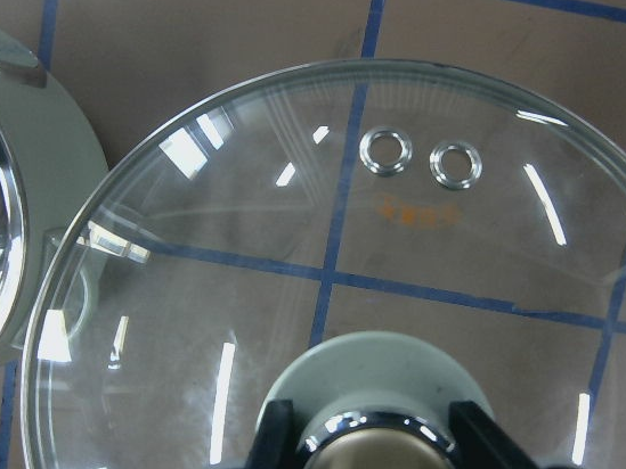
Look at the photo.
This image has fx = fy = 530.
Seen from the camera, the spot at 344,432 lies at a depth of 12.3cm.
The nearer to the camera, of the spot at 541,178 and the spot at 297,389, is the spot at 297,389.
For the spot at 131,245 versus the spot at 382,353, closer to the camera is the spot at 382,353.
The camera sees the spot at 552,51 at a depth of 39.0cm.
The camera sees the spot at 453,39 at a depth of 39.2cm.
